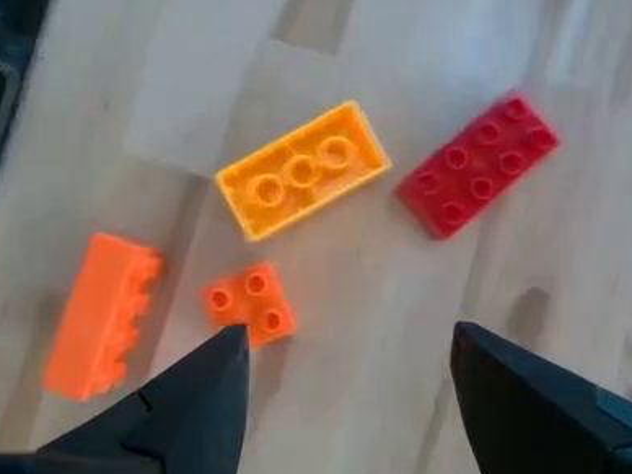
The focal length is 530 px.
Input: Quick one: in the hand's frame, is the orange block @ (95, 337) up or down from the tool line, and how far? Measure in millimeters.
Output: It's 45 mm down.
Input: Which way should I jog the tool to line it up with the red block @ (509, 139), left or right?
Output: Right, that's it.
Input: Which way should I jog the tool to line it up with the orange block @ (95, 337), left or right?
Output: Left, that's it.
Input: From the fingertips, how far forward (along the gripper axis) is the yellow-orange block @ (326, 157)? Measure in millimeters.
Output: The yellow-orange block @ (326, 157): 123 mm.
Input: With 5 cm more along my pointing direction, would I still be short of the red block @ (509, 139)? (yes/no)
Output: yes
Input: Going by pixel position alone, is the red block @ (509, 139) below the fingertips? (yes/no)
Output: No.
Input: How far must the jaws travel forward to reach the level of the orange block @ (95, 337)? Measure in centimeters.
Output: Roughly 8.4 cm.
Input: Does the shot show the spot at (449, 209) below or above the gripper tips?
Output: In the shot, the spot at (449, 209) is above the gripper tips.
